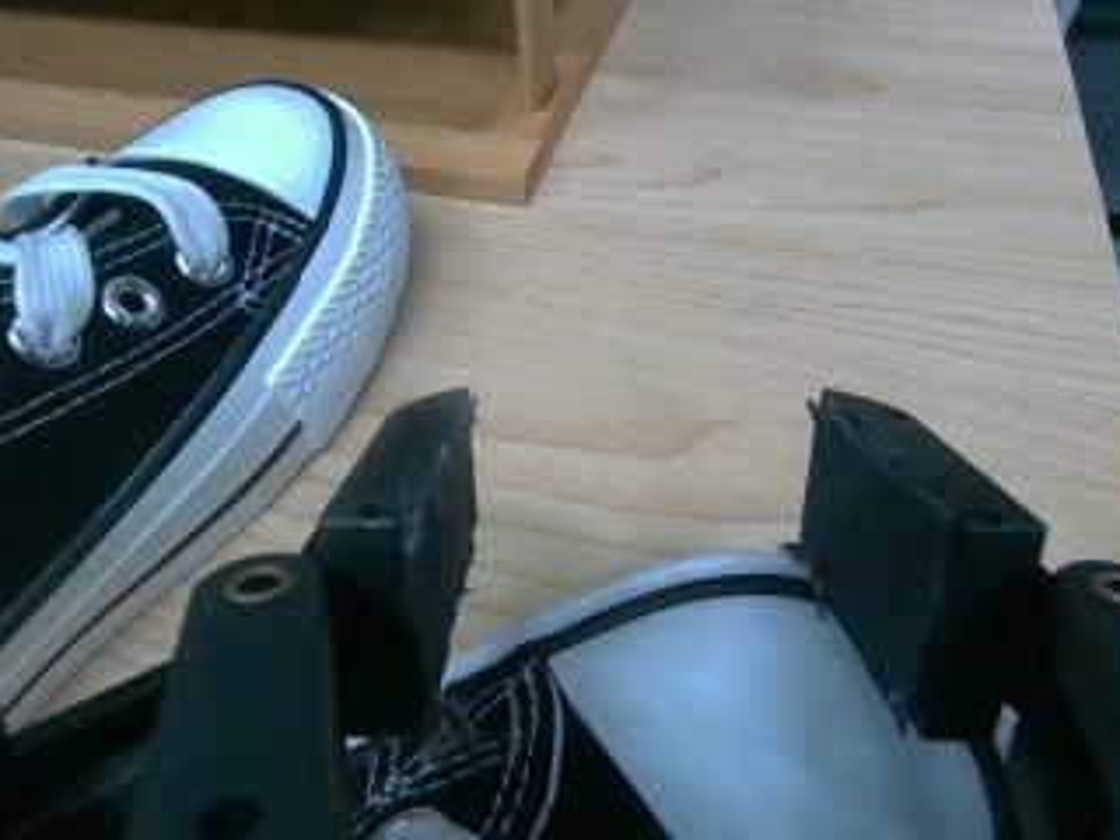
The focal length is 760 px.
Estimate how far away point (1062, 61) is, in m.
0.27
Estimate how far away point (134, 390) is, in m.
0.13
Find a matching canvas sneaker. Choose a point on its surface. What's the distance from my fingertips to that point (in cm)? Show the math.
Where the fingertips would meet: at (626, 463), depth ≈ 11.2 cm
Matching canvas sneaker: at (99, 365), depth ≈ 12.5 cm
Forward = object depth − fingertip depth = 12.5 − 11.2 = 1.3 cm
Right of the fingertips ≈ -8.6 cm
Down from the fingertips ≈ -1.5 cm
Distance = √(forward² + right² + down²) = √(1.3² + (-8.6)² + (-1.5)²) = 8.8 cm
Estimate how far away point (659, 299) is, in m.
0.20
